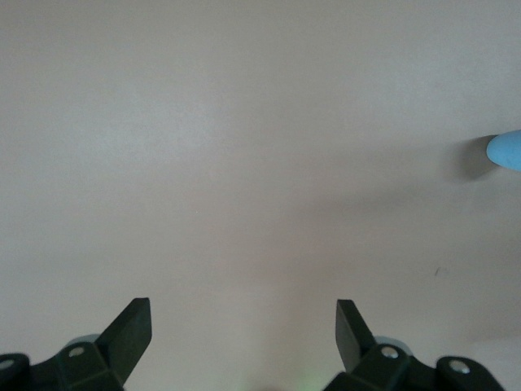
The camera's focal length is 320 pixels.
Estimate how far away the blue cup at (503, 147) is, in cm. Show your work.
Actual size: about 5.9 cm
Endpoints: (503, 133), (503, 167)
Apparent size = 167 - 133 = 34 px
Depth = focal length * actual size / apparent size = 320 * 5.9 / 34 = 55.5 cm
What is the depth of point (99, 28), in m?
0.553
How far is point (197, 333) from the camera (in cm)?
66.2
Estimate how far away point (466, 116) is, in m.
0.579
